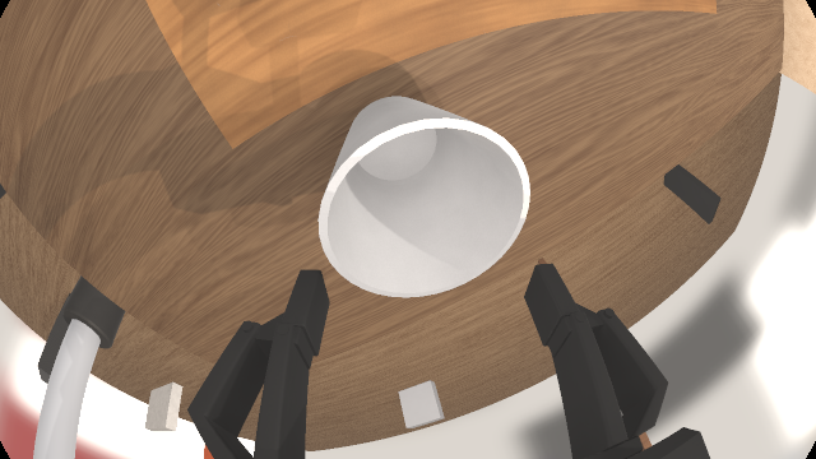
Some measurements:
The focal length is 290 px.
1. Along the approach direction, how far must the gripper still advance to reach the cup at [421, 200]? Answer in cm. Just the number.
5.5
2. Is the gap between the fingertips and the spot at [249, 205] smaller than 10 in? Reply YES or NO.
YES.
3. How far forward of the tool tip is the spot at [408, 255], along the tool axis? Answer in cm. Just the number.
1.9
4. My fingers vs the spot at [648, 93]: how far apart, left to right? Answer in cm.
20.4 to the right
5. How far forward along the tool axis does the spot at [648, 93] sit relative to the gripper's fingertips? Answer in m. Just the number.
0.113
